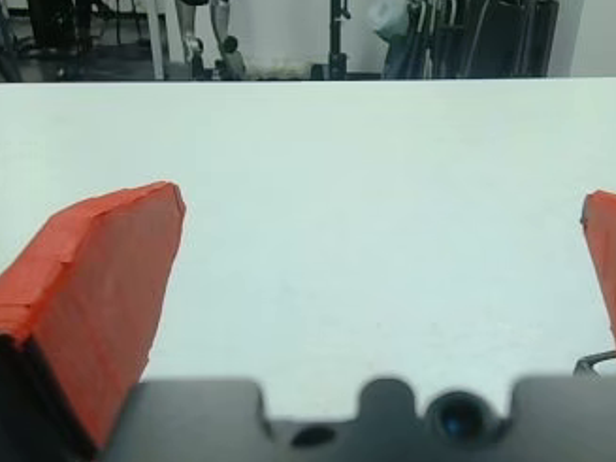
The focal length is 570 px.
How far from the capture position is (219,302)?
0.272 m

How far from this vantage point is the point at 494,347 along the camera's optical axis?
24.1 centimetres

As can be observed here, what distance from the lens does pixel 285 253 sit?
319 millimetres

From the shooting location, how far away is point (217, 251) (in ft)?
1.041

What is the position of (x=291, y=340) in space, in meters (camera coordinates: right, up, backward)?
(-0.007, -0.047, -0.245)

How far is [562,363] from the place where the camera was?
23.2 cm

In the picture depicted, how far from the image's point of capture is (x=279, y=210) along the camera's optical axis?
0.372 m

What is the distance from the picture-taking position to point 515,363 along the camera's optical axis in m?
0.231

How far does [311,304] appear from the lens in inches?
10.66

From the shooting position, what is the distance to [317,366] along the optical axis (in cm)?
22.9
